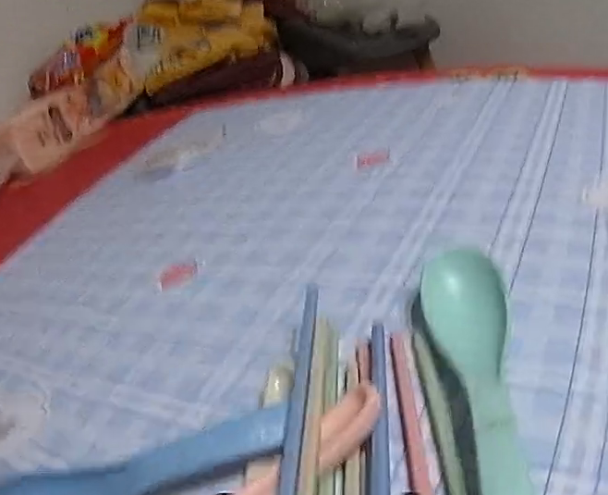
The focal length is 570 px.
The spot at pixel column 13, row 412 has a depth from the camera of 278 millimeters.
The estimated depth of the spot at pixel column 107, row 483 from the camera is 189 millimeters.
The camera is separated from the spot at pixel column 548, row 209 by 295 millimeters.
Along the camera's viewing axis, the spot at pixel column 430, row 160 is 385 millimeters out.
Going straight from the spot at pixel column 583, row 185 to the spot at pixel column 453, row 44 covers 1032 millimeters.
The spot at pixel column 583, row 185 has a depth from the camera of 307 millimeters.
The camera sees the spot at pixel column 453, row 44 at a depth of 1227 millimeters.
